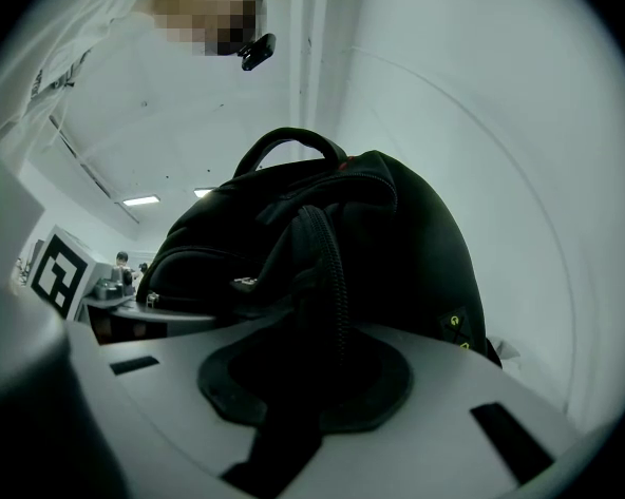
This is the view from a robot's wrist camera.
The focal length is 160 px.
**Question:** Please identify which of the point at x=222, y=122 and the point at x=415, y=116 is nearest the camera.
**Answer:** The point at x=415, y=116.

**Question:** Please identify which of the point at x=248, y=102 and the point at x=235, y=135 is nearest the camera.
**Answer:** The point at x=248, y=102.

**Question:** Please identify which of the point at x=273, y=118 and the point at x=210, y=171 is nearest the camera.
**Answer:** The point at x=273, y=118.

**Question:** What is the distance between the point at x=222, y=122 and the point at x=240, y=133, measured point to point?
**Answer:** 31 cm.

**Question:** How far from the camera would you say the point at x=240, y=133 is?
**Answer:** 191 cm.

